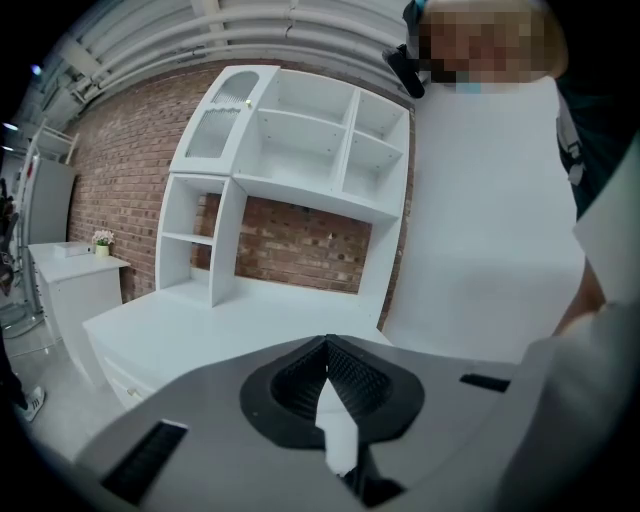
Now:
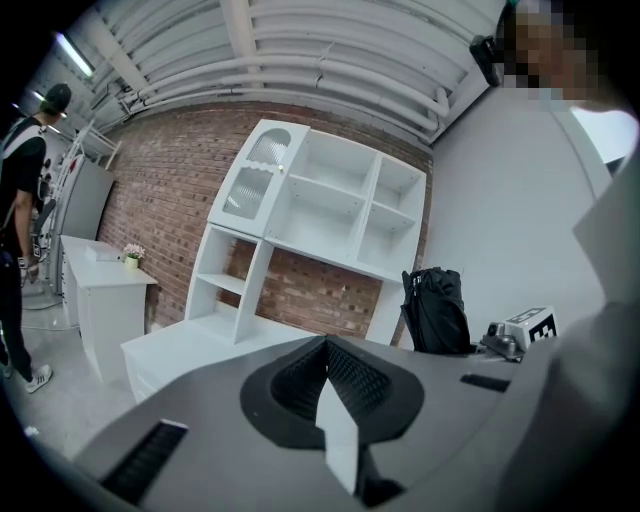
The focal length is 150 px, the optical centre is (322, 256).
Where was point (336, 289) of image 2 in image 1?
[322, 238]
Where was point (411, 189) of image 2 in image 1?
[394, 127]
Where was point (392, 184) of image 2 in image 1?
[373, 125]
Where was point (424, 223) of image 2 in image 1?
[410, 167]
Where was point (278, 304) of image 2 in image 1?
[260, 261]
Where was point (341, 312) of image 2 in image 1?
[330, 263]
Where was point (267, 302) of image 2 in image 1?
[247, 261]
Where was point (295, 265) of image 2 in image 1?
[274, 215]
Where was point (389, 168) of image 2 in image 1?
[369, 105]
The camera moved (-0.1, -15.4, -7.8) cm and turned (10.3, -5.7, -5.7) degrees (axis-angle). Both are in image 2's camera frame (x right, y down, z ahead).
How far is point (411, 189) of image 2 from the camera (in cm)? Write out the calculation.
Match in image 1: (394, 127)
Lens distortion: too large to triangulate
Depth ~ 80.3 cm
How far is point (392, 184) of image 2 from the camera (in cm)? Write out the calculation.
Match in image 1: (373, 125)
Lens distortion: too large to triangulate
Depth ~ 88.7 cm
